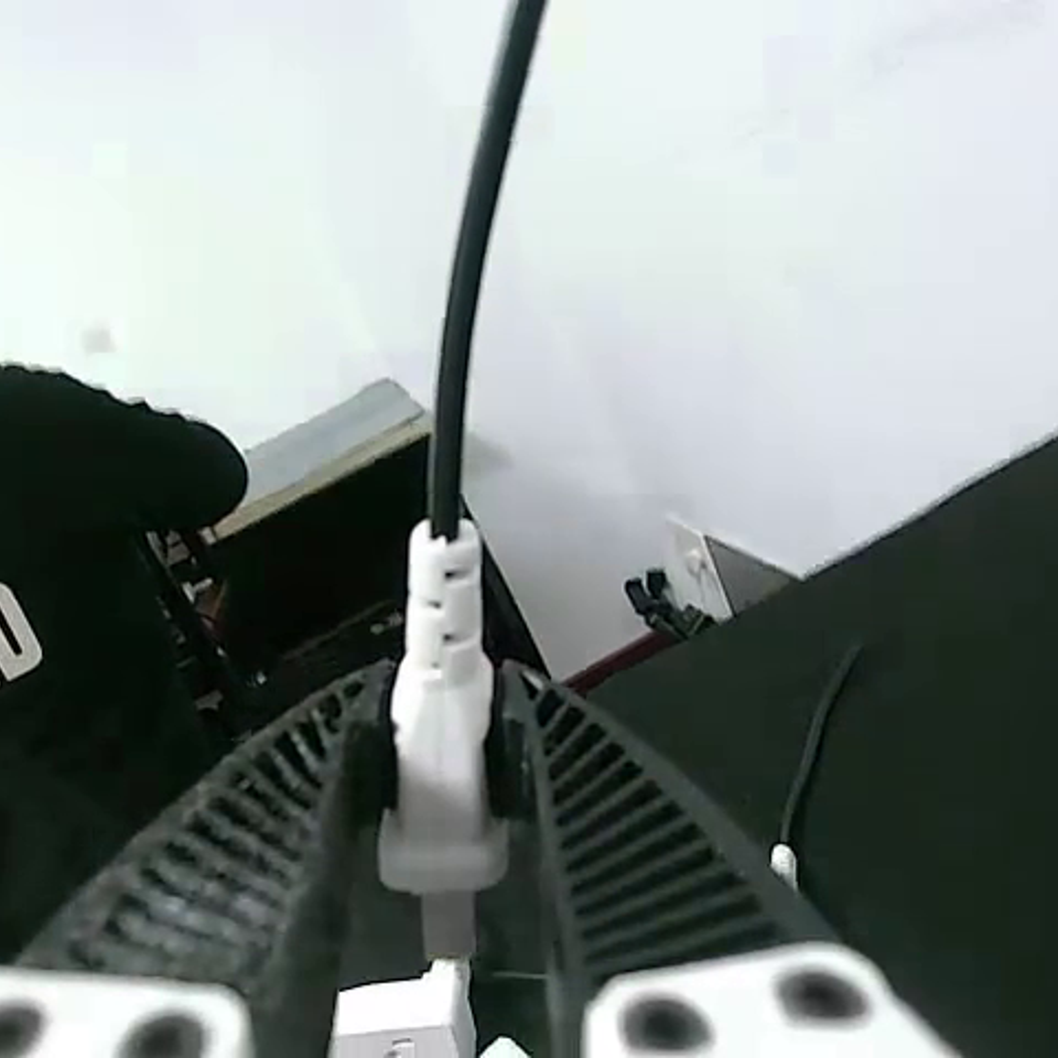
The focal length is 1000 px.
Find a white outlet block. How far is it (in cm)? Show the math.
Location: (688, 563)
Endpoints: (670, 516), (706, 611)
Size in pixels = √((706 − 670)² + (611 − 516)²) = 102 px
Physical size ≈ 14.5 cm
Distance from the camera = focal length × physical size ÷ size in pixels = 1000 × 14.5 ÷ 102 = 142.2 cm
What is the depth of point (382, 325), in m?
1.517
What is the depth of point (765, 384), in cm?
98.3
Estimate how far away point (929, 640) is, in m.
0.402
